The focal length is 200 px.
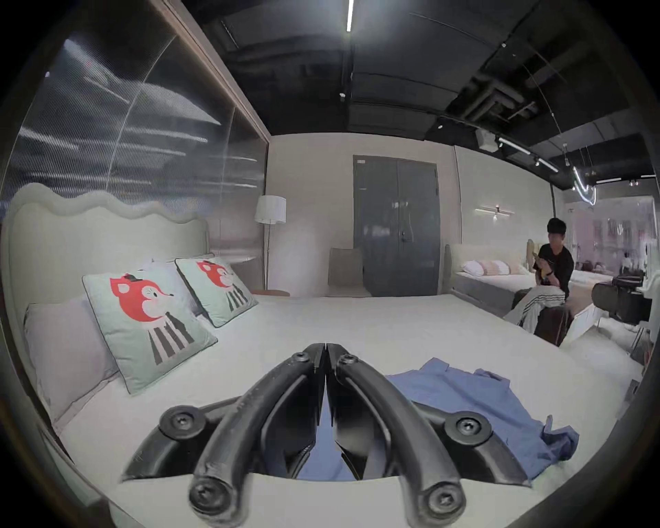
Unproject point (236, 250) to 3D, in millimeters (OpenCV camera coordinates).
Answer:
(-1072, -154, 2055)

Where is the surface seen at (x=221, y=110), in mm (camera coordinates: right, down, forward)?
(-1110, -1563, 1372)

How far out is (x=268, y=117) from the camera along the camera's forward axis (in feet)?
9.03

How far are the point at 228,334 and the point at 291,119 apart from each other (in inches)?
136.27

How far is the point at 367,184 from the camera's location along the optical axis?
2.83m

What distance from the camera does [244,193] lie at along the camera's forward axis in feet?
7.26

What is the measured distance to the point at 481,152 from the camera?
2.72 m

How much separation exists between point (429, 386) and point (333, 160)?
3.10m

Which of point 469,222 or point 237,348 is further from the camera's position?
point 469,222

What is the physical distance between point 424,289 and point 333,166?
8.136 ft

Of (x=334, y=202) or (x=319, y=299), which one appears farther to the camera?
(x=334, y=202)

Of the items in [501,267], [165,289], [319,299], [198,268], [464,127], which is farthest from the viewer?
[464,127]

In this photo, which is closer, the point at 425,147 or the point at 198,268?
the point at 198,268

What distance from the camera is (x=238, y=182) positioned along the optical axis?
2018mm

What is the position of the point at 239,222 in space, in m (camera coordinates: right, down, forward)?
(-1.071, -0.480, 2.096)

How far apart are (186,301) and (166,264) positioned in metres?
0.23

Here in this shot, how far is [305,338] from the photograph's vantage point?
75.6 cm

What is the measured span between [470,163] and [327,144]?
2668 mm

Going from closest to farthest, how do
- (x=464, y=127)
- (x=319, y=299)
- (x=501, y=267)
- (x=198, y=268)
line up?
(x=198, y=268) < (x=319, y=299) < (x=501, y=267) < (x=464, y=127)

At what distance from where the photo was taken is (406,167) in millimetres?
2799

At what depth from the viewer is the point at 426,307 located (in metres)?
1.10

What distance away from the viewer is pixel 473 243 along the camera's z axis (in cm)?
284.6

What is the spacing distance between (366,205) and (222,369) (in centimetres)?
281.2
